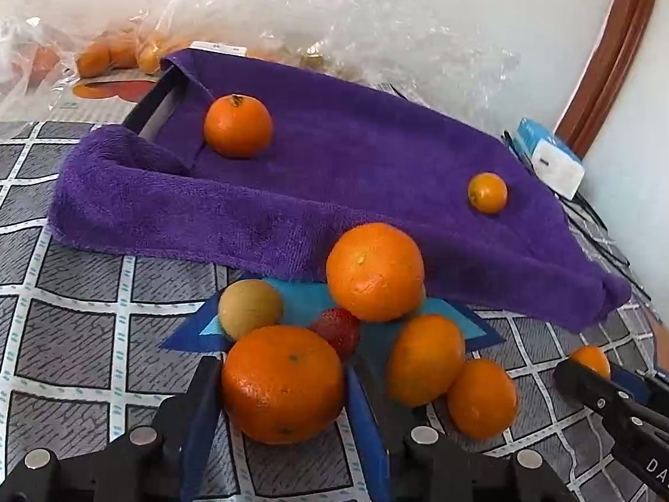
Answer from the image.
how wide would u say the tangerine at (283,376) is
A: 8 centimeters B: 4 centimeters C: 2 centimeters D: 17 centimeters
B

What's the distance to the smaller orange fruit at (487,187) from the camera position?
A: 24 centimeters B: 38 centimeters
A

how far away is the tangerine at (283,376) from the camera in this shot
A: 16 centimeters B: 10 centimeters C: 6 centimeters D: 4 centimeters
B

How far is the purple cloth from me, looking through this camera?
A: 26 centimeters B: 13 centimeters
A

